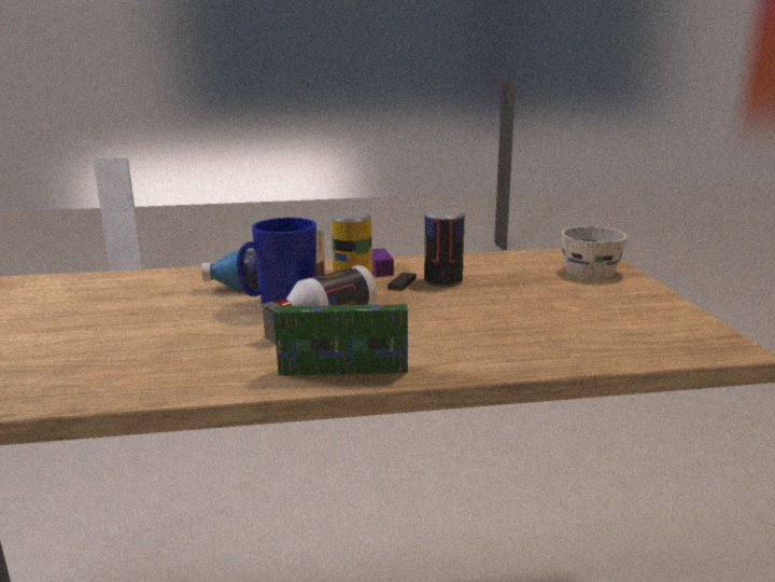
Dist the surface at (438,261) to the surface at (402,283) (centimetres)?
Roughly 7 centimetres.
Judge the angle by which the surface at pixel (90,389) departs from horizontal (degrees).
Roughly 0°.
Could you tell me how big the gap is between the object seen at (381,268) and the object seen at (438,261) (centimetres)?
Roughly 6 centimetres.
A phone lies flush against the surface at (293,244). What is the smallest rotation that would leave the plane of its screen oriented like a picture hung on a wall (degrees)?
Roughly 2°.
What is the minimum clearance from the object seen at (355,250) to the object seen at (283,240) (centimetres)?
Roughly 5 centimetres.
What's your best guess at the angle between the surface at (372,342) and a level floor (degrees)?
Roughly 90°.
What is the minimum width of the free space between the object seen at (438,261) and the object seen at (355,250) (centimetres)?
Roughly 9 centimetres.
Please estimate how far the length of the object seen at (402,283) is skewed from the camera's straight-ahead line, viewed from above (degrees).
Roughly 22°.
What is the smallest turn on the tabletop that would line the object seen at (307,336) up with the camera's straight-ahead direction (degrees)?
Roughly 89°.
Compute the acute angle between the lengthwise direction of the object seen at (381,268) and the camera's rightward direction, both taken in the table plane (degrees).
Roughly 76°.
